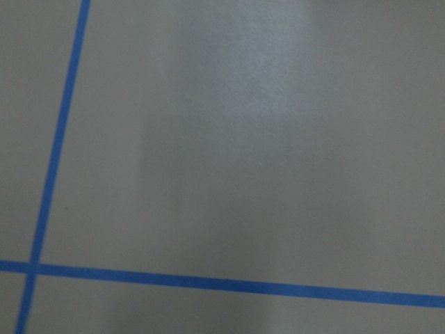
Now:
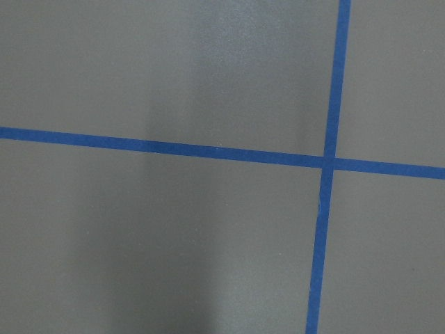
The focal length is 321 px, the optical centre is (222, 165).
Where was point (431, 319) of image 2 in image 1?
out of view
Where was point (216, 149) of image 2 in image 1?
[386, 293]
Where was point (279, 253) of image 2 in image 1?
out of view
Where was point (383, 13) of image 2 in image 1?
out of view
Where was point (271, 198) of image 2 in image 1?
out of view
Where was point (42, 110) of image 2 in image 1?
[211, 260]
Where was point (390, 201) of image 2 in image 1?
out of view
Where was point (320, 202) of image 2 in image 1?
out of view
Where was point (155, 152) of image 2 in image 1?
[325, 299]
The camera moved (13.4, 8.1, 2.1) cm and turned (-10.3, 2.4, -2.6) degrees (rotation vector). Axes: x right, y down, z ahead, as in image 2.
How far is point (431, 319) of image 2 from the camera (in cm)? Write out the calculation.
Same point in image 1: out of view, so can't triangulate
Estimated depth ≈ 28.5 cm
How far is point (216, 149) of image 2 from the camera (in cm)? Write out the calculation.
Same point in image 1: (386, 293)
Lens distortion: small
Without the rotation = (386, 293) rotated by (10.3, -2.4, 2.6) degrees = (357, 235)
Shift in x = 357 − 216 = 141 px
Pixels from centre = 357 − 222 = 135 px
Depth = (focal length × move right − pixels from centre × move ahead) ÷ shift = (321 × 13.4 − 135 × 2.1) ÷ 141 = (4301.4 − 283.5) ÷ 141 = 4017.9 ÷ 141 = 28.5 cm
